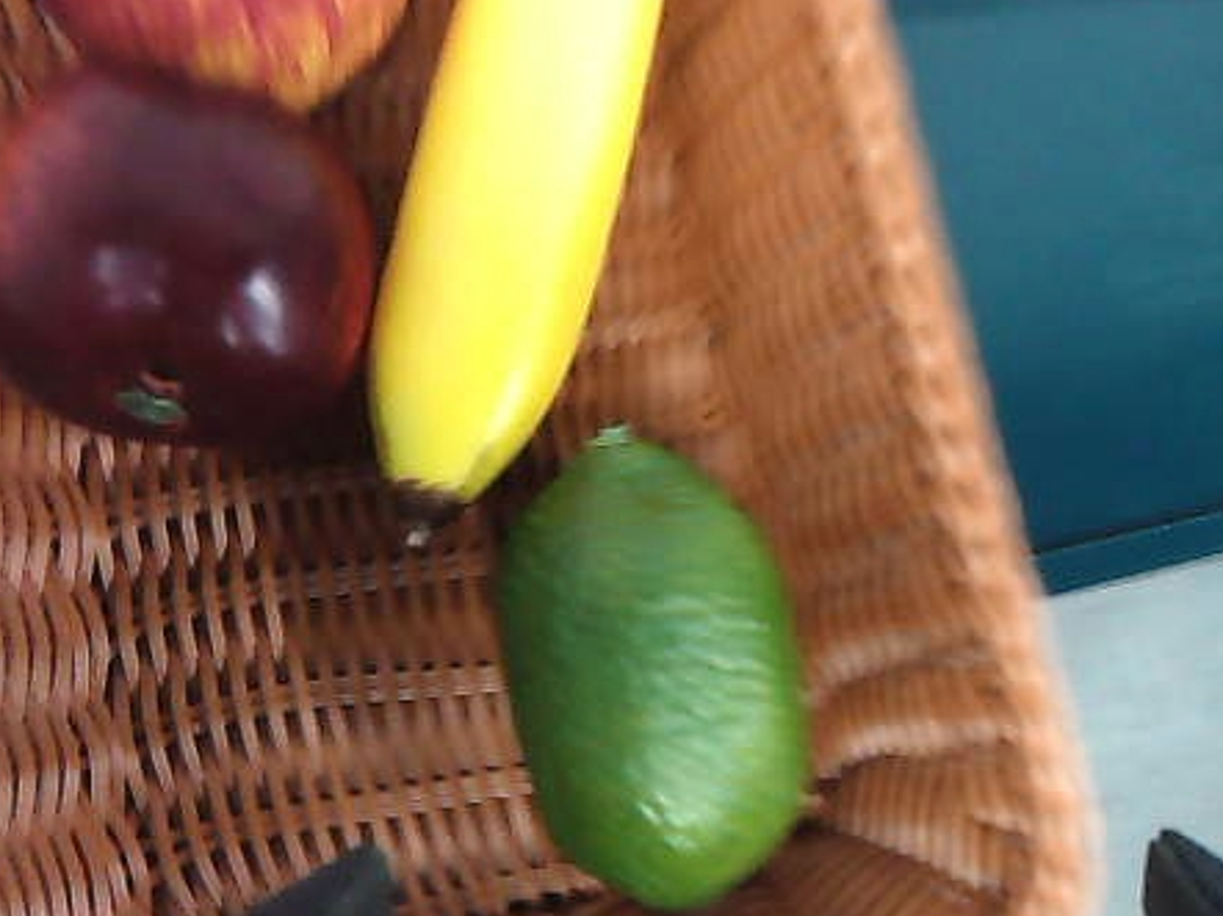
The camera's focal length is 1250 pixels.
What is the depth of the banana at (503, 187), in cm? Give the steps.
Physical size ≈ 3.8 cm
Endpoints: (410, 164), (614, 215)
Size in pixels = √((614 - 410)² + (215 - 164)²) = 210 px
Distance = focal length · physical size / size in pixels = 1250 · 3.8 / 210 = 22.6 cm
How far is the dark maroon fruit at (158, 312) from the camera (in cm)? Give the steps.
Physical size ≈ 6.1 cm
Endpoints: (128, 437), (214, 90)
Size in pixels = √((214 - 128)² + (437 - 90)²) = 357 px
Distance = focal length · physical size / size in pixels = 1250 · 6.1 / 357 = 21.4 cm
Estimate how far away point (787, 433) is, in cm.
26.0
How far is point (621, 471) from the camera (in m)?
0.221
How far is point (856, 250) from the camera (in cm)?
23.8
